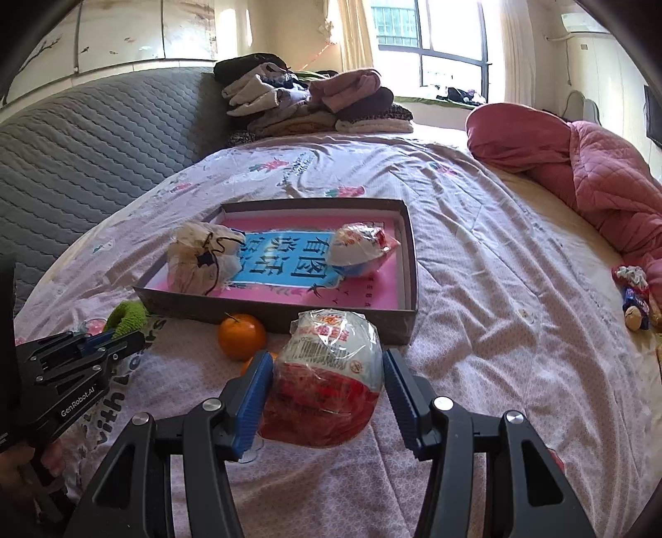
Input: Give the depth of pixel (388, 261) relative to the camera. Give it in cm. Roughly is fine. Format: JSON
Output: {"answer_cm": 27}
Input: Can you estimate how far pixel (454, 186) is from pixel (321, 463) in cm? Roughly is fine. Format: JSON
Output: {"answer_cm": 52}
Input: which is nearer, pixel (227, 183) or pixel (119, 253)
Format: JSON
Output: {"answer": "pixel (119, 253)"}
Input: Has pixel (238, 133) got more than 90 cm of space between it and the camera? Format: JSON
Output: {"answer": true}
